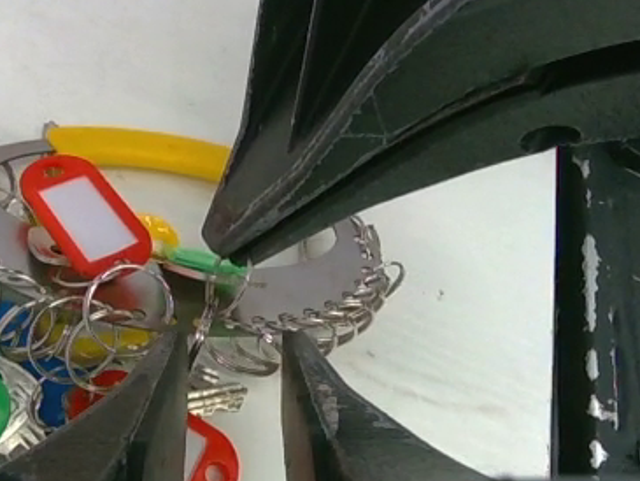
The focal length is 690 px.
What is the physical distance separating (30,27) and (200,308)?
0.144 meters

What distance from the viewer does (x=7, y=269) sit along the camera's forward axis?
16.7cm

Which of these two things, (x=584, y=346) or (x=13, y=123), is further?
(x=584, y=346)

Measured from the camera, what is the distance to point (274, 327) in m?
0.181

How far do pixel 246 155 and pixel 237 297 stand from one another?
0.140 feet

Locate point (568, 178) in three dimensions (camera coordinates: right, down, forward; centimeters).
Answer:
(10.7, -2.7, 31.1)

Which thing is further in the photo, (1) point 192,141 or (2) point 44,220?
(1) point 192,141

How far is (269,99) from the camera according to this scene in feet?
0.505

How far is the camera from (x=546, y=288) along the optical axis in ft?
0.862

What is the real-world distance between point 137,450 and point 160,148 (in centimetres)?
15.9

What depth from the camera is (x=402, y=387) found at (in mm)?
215

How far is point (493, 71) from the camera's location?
0.337 ft

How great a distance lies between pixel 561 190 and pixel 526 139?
0.199 meters

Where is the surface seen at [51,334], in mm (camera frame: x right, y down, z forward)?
(-68, 24, 166)

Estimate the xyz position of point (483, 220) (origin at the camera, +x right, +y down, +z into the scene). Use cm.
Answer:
(6.2, -0.8, 27.2)

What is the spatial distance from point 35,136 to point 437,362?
15.1 centimetres

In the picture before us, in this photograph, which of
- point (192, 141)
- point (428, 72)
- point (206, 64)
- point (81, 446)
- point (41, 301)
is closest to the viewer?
point (81, 446)

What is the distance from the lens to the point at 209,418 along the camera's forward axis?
186 mm

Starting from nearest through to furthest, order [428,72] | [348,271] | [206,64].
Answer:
[428,72], [348,271], [206,64]

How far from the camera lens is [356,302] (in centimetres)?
19.9

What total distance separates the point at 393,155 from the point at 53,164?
10.2 centimetres

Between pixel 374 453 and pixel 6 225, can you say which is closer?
pixel 374 453

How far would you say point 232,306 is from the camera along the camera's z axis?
17.8 cm
